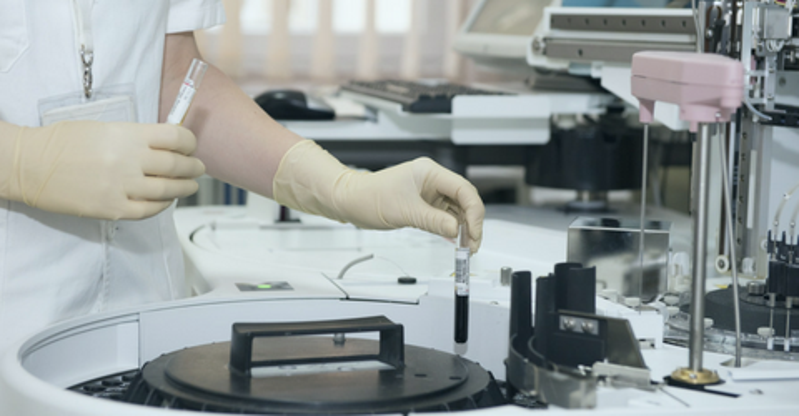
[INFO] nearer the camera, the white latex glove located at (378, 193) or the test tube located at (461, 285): the test tube
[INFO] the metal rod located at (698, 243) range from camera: 36.9 inches
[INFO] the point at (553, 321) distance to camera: 39.0 inches
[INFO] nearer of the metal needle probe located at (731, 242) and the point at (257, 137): the metal needle probe located at (731, 242)
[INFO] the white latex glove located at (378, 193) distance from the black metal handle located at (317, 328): 11.2 inches
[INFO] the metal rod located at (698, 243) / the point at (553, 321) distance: 4.8 inches
